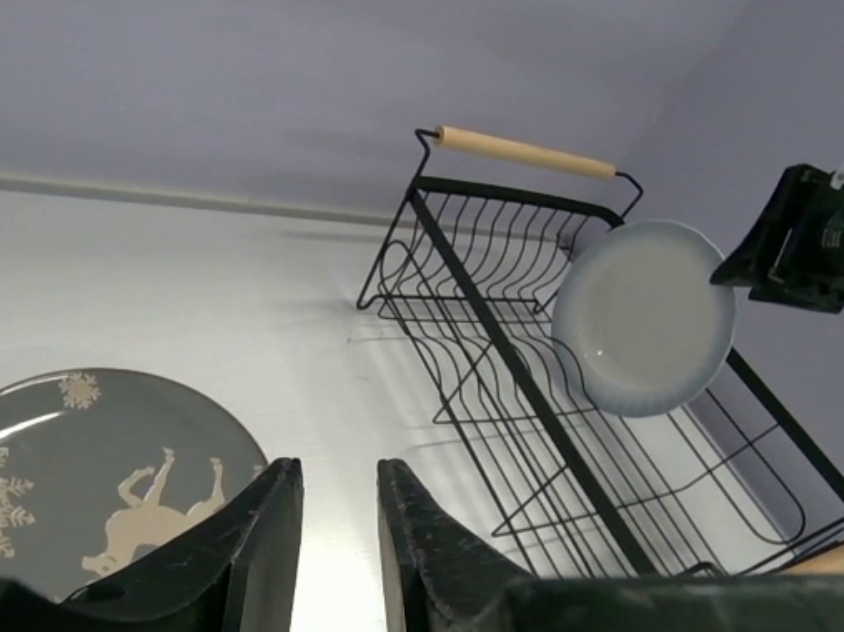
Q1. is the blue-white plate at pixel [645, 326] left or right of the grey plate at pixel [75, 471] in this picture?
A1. Right

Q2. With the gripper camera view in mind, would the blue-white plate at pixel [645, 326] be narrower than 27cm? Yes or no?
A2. Yes

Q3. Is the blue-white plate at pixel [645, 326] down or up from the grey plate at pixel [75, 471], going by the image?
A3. Up

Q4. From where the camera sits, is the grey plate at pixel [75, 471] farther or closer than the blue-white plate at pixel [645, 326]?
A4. Closer

